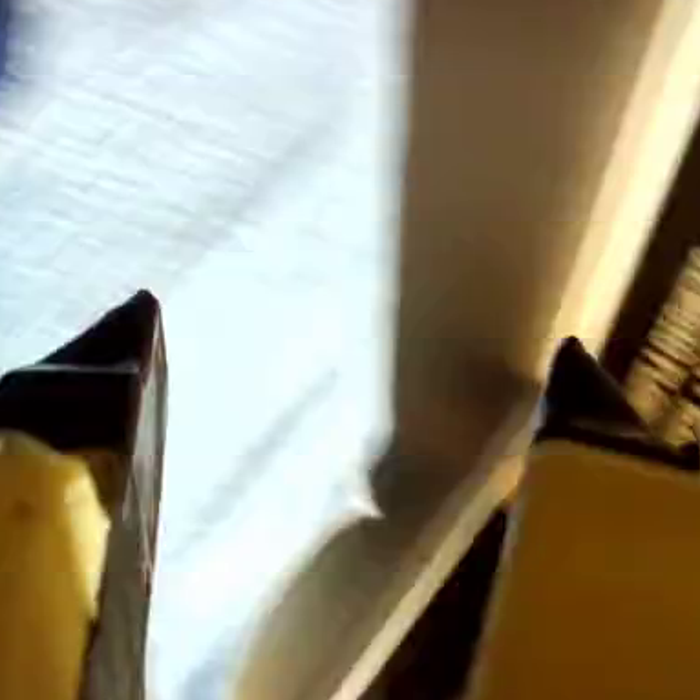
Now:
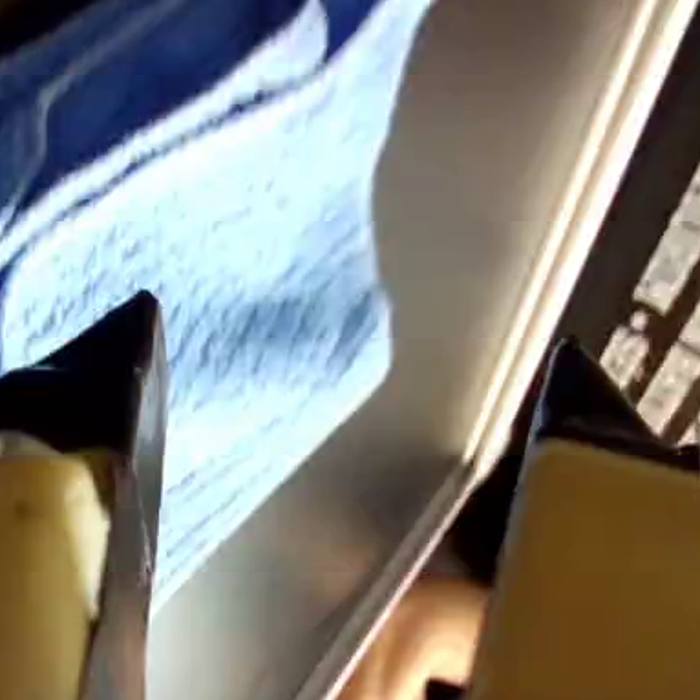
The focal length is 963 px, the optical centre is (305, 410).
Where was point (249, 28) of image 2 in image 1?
out of view
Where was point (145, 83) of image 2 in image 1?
out of view
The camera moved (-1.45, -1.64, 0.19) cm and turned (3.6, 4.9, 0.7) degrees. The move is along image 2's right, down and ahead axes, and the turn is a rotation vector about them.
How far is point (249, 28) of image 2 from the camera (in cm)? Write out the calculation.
In image 1: out of view, so can't triangulate
Estimated depth ≈ 13.4 cm
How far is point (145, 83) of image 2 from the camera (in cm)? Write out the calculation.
In image 1: out of view, so can't triangulate
Estimated depth ≈ 12.5 cm
